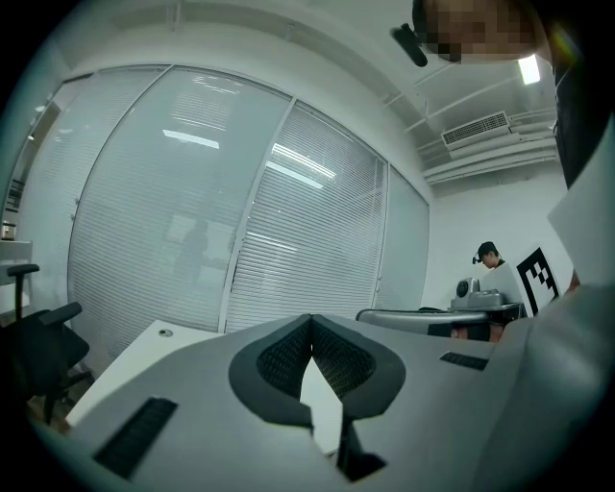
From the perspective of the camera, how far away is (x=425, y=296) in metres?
1.524

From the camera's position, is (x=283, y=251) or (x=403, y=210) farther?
(x=403, y=210)

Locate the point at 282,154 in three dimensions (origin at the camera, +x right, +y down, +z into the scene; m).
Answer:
(-0.156, -0.562, 0.800)

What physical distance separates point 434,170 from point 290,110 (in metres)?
1.982

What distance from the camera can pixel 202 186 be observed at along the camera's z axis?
23.72 inches

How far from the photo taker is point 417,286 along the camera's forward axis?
1479 millimetres

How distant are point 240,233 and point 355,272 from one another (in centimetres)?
79.9

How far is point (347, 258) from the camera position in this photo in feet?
3.243

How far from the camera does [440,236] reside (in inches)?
61.15

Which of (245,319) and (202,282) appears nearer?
(202,282)

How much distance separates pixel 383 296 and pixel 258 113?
1699mm

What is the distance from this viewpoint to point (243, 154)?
2.269ft

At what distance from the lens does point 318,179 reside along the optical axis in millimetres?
907

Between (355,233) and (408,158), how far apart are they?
4.943ft

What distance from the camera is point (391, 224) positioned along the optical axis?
1232 mm

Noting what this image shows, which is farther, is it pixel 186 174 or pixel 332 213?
pixel 332 213

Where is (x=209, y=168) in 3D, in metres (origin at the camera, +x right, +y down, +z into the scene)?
(-0.513, -0.397, 0.612)

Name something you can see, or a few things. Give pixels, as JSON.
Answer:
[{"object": "distant person", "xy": [490, 258]}]
